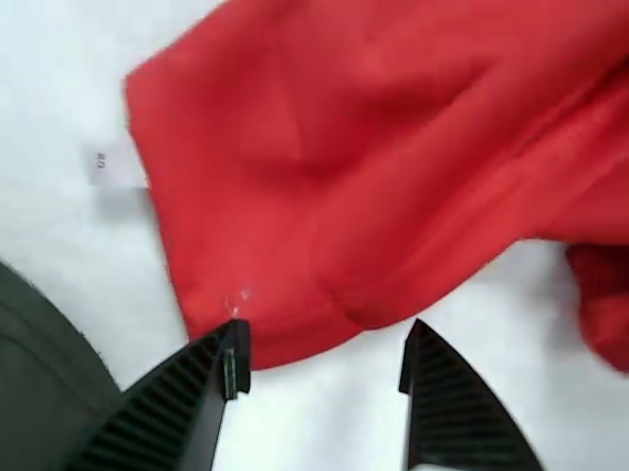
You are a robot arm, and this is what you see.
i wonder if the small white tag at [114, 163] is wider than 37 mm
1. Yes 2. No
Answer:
2
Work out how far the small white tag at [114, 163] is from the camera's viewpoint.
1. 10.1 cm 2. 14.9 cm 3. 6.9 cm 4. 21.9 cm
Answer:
2
